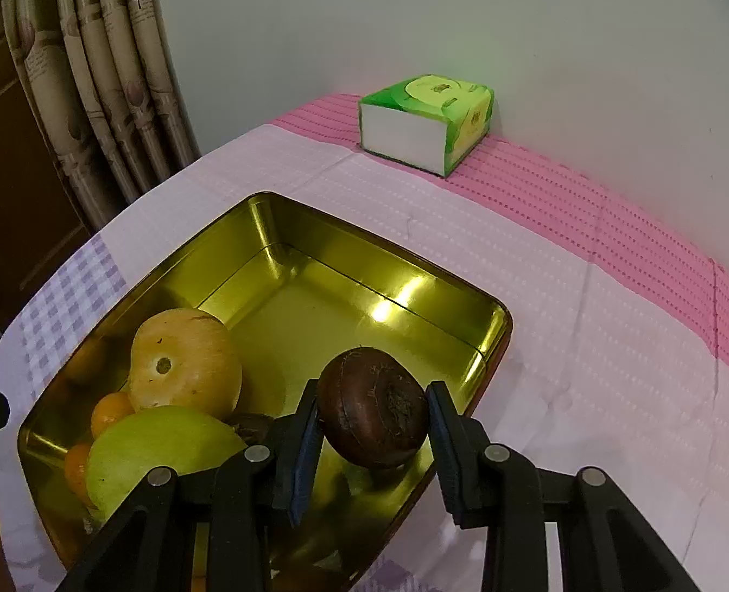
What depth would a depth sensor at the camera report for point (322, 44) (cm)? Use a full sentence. Relative to the camera, point (322, 44) sits at a depth of 39.8 centimeters.
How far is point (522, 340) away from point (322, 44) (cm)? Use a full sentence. The segment joining point (522, 340) and point (322, 44) has a length of 48.7 centimeters.
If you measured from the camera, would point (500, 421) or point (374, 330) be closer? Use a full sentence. Between point (374, 330) and point (500, 421), the nearer to the camera turns out to be point (500, 421).
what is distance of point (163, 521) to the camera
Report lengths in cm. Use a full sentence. The depth of point (163, 521) is 4.9 centimeters.
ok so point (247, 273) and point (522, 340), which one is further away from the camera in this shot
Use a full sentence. Between point (247, 273) and point (522, 340), the one lying at greater depth is point (247, 273).
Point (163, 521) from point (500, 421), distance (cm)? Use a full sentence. As the crow flies, point (163, 521) to point (500, 421) is 15.8 centimeters.
